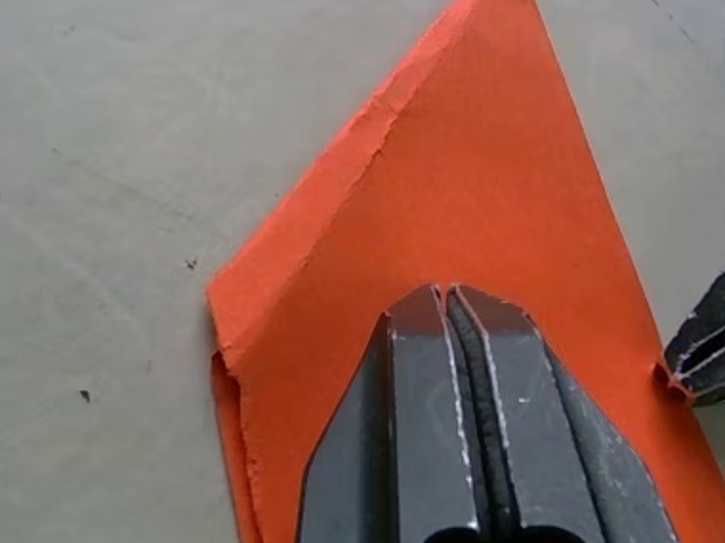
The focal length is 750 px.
From where this photo was taken, how far away is point (149, 275)?
93 millimeters
Report the depth value at the paper at (481, 153).
121 millimeters
Has point (31, 113) got more than 200 millimeters of space between it and the camera? Answer yes or no.
no
Please compare point (166, 513) and point (338, 214) and say which is nearer to the camera.
point (166, 513)
Depth reading at point (113, 526)?
80 millimeters
